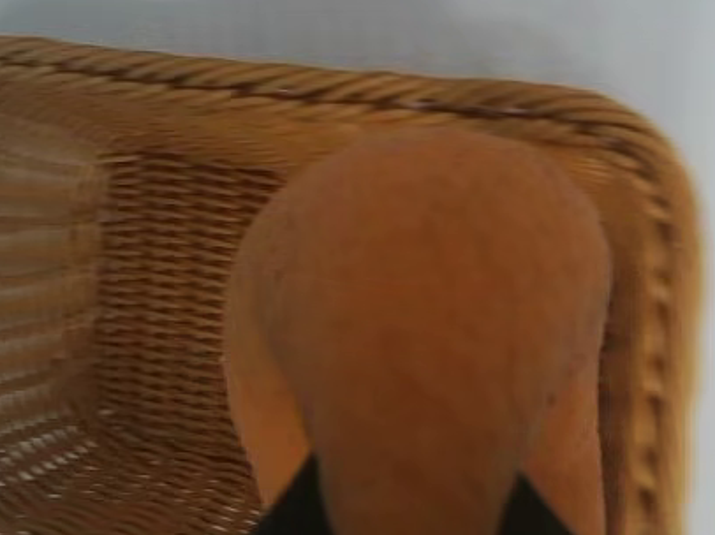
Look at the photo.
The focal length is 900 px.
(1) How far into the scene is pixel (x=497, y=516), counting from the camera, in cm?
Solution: Approximately 8.9cm.
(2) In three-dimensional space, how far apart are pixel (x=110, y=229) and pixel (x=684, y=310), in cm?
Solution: approx 25.9cm
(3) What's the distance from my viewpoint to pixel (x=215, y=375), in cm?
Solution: About 37.5cm.
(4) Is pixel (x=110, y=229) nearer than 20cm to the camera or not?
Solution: No
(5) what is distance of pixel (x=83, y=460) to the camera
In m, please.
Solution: Its depth is about 0.388m.
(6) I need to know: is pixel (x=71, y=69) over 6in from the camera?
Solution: Yes
